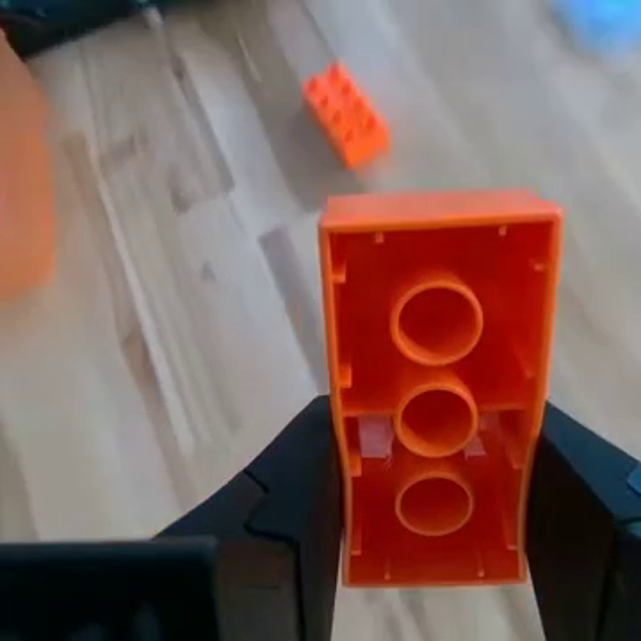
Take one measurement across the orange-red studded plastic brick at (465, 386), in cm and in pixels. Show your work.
Real size ≈ 3.1 cm
Opposite edges: (332, 390), (545, 385)
Size in the image = √((545 - 332)² + (390 - 385)²) = 213 px
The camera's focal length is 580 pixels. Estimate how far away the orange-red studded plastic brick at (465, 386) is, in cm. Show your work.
Depth = focal length · real size / size in the image = 580 · 3.1 / 213 = 8.4 cm
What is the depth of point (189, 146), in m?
0.397
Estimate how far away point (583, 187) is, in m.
0.358
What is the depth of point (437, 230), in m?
0.079
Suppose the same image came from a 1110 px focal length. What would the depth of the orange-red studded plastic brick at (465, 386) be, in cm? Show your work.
Depth = focal length · real size / size in the image = 1110 · 3.1 / 213 = 16.2 cm
